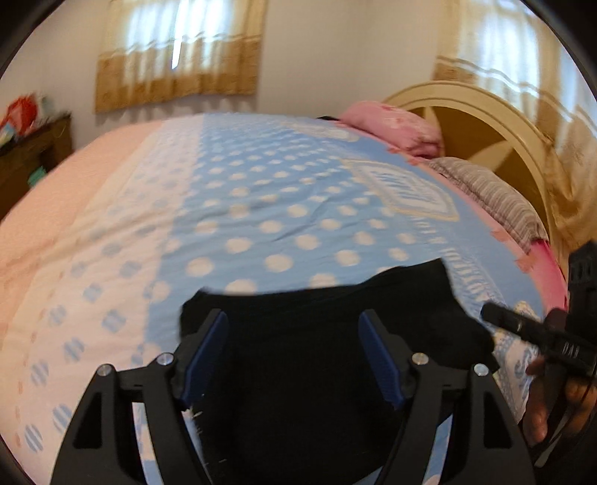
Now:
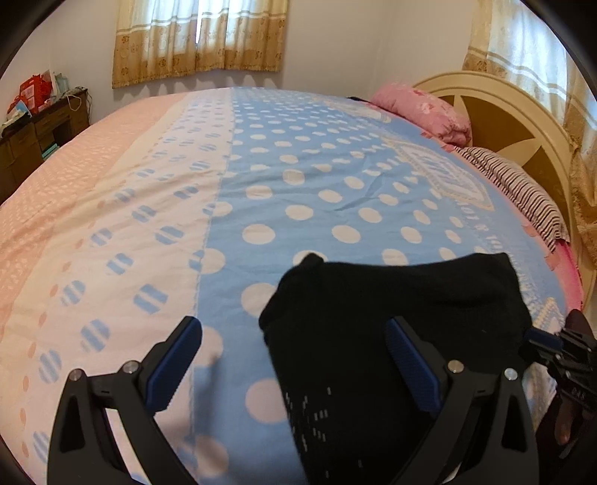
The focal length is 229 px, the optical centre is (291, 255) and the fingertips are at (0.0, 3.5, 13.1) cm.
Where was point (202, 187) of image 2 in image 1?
[159, 225]
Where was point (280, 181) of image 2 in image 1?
[227, 215]
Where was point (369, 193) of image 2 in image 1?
[311, 220]
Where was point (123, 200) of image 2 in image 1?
[95, 238]
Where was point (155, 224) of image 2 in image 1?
[120, 259]
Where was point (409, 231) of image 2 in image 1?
[346, 254]
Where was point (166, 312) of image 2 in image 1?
[125, 332]
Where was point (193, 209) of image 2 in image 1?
[150, 246]
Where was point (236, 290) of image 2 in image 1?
[176, 314]
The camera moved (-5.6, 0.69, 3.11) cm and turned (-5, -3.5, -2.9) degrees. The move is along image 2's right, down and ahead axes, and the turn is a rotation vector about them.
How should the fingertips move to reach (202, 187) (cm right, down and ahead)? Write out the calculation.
In image 1: (159, 225)
Lens distortion: too large to triangulate
Estimated depth ~ 25.3 cm
Right of the camera ~ -10.7 cm
Down from the camera ~ -8.2 cm
From the fingertips = (right, down, depth) - fingertips = (-10.7, -8.2, 25.3) - (0.0, 3.5, 13.1) = (-10.7, -11.7, 12.2) cm
Would the fingertips close on that exact spot? no
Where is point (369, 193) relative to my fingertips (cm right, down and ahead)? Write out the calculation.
In image 1: (311, 220)
Lens distortion: too large to triangulate
Estimated depth ~ 29.7 cm
Right of the camera ~ 11.0 cm
Down from the camera ~ -8.6 cm
From the fingertips = (right, down, depth) - fingertips = (11.0, -8.6, 29.7) - (0.0, 3.5, 13.1) = (11.0, -12.1, 16.6) cm
Would the fingertips close on that exact spot? no
